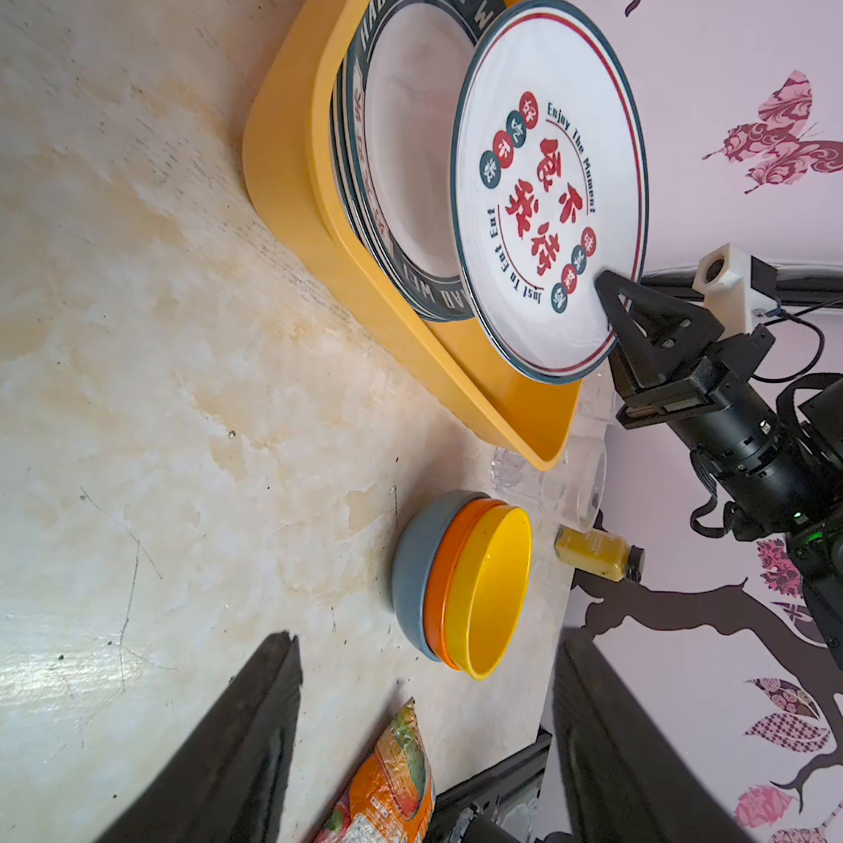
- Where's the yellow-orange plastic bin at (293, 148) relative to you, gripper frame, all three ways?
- 1.7 inches left, 3.1 inches up, 5.4 inches forward
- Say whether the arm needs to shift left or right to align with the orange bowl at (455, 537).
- Right
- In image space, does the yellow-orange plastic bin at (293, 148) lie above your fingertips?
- Yes
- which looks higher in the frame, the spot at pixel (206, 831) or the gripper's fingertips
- The gripper's fingertips
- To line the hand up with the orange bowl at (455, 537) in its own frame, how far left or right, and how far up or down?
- 1.1 inches right, 5.9 inches down
